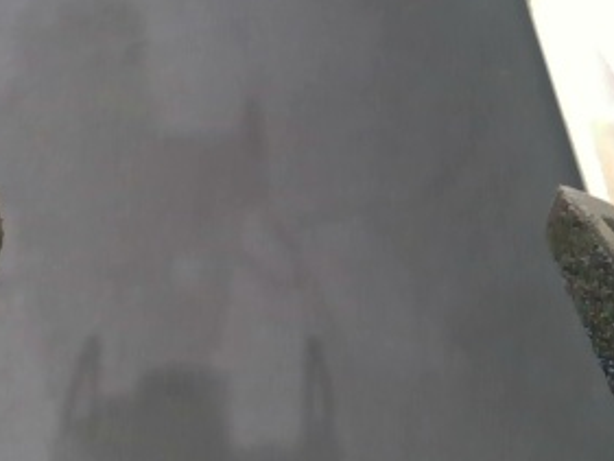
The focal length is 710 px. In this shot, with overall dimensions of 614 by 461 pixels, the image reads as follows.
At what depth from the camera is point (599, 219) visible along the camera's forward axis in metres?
0.12

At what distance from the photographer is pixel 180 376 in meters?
0.33

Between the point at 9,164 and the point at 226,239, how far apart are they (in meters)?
0.11

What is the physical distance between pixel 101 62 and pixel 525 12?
0.765 feet

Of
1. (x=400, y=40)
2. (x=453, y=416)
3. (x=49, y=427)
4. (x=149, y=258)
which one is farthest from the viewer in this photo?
(x=400, y=40)

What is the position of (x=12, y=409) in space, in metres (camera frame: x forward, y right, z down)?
(0.308, -0.135, 0.082)

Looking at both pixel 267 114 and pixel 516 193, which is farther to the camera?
pixel 516 193

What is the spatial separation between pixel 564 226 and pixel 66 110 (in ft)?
0.89

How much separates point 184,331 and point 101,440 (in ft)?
0.21

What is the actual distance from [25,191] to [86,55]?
75mm

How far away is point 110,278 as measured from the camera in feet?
1.08

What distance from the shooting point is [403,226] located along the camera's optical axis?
0.37 meters

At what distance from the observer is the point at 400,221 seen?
37.1 cm

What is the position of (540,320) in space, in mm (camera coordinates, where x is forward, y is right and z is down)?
(381, 117, 46)

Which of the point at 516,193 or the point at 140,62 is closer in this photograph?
the point at 140,62

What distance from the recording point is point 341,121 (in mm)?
373

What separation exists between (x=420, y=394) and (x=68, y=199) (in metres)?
0.20

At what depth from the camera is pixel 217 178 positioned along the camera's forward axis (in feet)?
1.15

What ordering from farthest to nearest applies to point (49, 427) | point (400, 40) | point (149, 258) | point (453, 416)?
point (400, 40), point (453, 416), point (149, 258), point (49, 427)

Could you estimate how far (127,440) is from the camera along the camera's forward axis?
1.045ft

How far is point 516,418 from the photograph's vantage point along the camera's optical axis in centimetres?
36.8

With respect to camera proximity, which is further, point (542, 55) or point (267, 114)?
point (542, 55)

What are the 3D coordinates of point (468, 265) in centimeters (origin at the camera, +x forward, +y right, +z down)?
(37.6, 8.0, 1.8)
